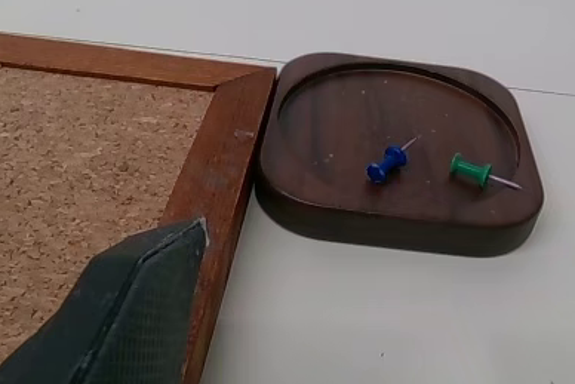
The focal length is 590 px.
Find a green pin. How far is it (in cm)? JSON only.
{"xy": [472, 172], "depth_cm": 19.1}
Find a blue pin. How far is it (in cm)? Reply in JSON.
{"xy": [387, 165], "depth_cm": 18.5}
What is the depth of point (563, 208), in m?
0.207
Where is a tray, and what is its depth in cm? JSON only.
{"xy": [397, 218], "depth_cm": 17.5}
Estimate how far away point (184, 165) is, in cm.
17.7
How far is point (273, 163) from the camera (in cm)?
18.3
